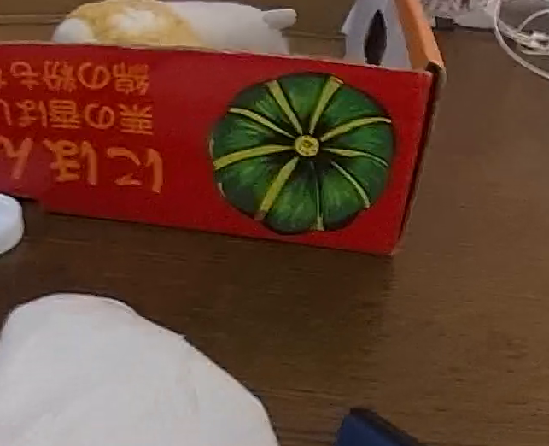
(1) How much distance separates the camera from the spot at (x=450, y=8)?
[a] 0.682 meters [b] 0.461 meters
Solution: b
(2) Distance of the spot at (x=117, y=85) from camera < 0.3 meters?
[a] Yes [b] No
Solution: a
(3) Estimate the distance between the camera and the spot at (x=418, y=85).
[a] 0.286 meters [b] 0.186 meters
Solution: b
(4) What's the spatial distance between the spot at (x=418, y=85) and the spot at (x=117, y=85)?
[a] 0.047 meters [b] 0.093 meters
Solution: b
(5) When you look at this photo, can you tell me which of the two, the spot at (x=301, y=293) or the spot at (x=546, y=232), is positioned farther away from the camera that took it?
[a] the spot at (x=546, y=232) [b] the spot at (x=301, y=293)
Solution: a
